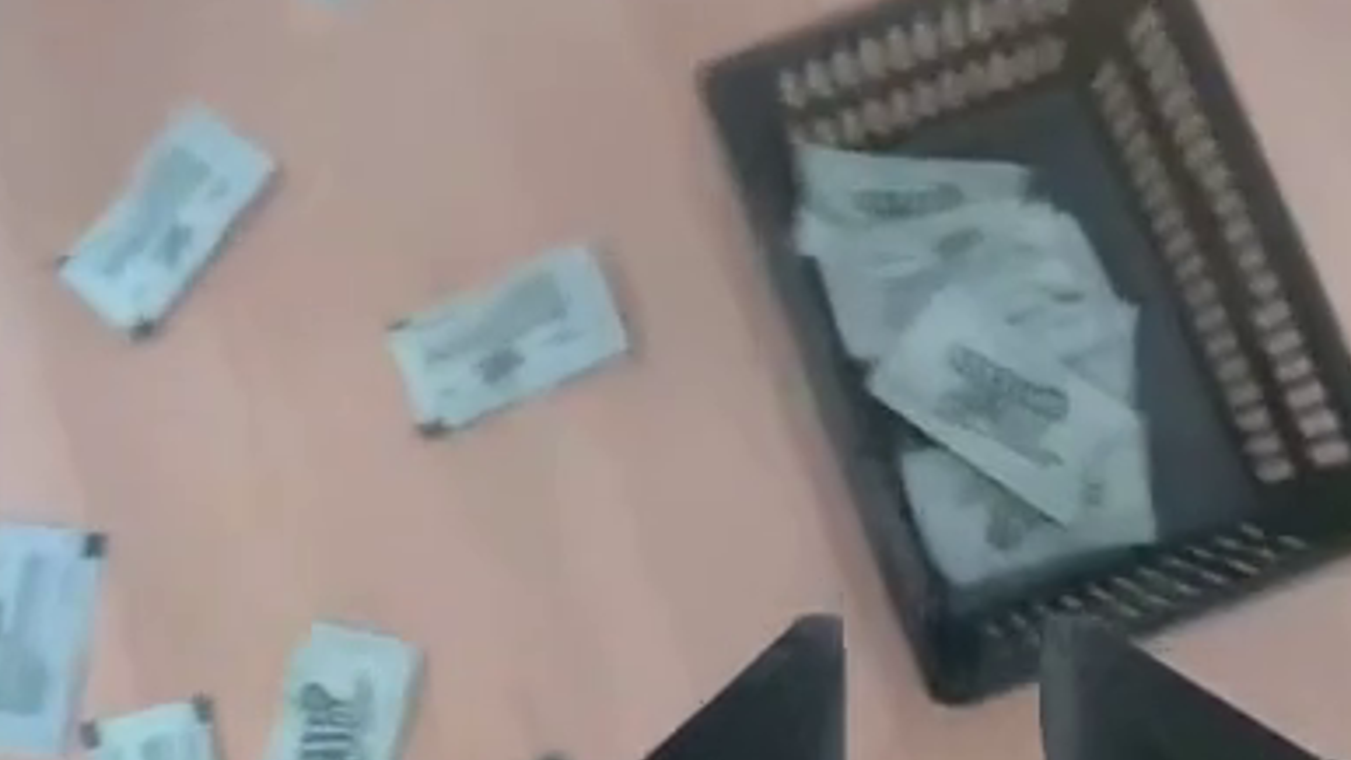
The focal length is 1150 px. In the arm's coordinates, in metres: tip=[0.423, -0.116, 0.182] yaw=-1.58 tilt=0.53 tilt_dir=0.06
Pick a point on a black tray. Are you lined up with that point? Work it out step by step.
Black tray: pixel (1037, 61)
Spot straight below the gripper: (884, 687)
Gap right in the image: about 0.042 m
Gap up in the image: about 0.161 m
Image right, in the arm's axes = (cos(yaw), sin(yaw)) = (cos(-1.58), sin(-1.58)) = (-0.009, -1.000)
Image up, in the arm's axes = (-sin(yaw), cos(yaw)) = (1.000, -0.009)
Move = gap right * image right + gap up * image up = 0.042 * (-0.009, -1.000) + 0.161 * (1.000, -0.009) = (0.161, -0.043) m
New position = tip + move = (0.423, -0.116) + (0.161, -0.043) = (0.584, -0.159) m
Distance to move = sqrt(0.161^2 + (-0.043)^2) = 0.167 m
Lined up (within 0.02 m)? 0.167 >= 0.02, so no
